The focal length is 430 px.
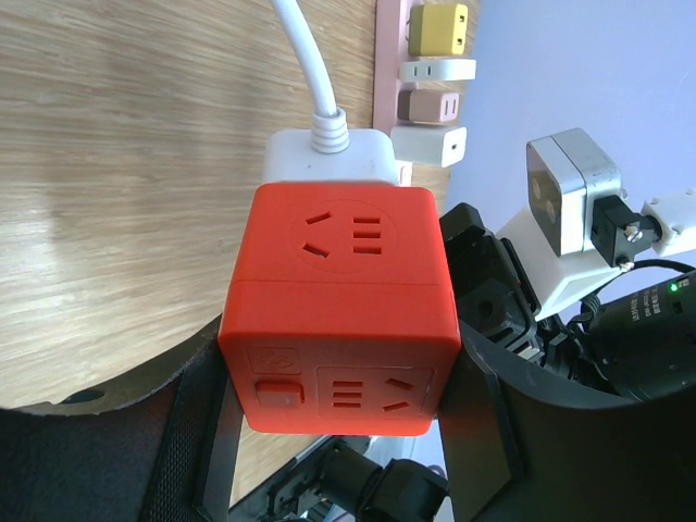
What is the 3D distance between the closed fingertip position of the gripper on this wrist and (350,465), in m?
0.41

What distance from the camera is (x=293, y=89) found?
0.32 meters

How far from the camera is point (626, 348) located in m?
0.22

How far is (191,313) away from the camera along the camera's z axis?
29.7cm

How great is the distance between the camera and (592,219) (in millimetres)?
164

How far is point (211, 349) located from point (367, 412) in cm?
4.8

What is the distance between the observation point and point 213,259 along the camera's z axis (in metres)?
0.30

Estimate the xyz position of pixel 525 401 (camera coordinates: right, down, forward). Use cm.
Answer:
(2.8, 2.2, 6.8)

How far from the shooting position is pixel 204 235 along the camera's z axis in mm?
289

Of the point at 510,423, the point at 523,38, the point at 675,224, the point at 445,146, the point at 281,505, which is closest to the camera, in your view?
the point at 510,423

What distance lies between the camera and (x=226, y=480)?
11.4 cm

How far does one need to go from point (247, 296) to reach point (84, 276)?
0.17 metres

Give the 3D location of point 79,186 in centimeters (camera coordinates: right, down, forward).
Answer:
(-13.7, -3.9, 21.6)

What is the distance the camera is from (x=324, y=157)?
0.514ft

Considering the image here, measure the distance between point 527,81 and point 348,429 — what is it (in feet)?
2.00

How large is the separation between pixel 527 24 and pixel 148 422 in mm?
682

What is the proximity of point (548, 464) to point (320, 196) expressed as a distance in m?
0.10

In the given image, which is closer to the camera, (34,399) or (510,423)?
(510,423)

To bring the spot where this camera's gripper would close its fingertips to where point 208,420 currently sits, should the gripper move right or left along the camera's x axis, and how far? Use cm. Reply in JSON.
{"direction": "left", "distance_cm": 2.9}

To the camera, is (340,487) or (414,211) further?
(340,487)

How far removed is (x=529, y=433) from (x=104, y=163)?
235 millimetres

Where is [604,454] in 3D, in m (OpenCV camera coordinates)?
(0.031, 0.023, 0.052)

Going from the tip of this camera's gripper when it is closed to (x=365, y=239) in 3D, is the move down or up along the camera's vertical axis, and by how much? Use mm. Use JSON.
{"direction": "up", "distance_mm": 25}

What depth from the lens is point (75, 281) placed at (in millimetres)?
226

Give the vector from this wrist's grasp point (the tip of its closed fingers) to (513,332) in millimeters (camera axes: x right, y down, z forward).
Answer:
(69, 9, 19)

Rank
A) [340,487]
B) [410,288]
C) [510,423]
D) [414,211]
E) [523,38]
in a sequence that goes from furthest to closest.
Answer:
1. [523,38]
2. [340,487]
3. [414,211]
4. [410,288]
5. [510,423]

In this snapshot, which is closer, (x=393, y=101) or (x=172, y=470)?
(x=172, y=470)
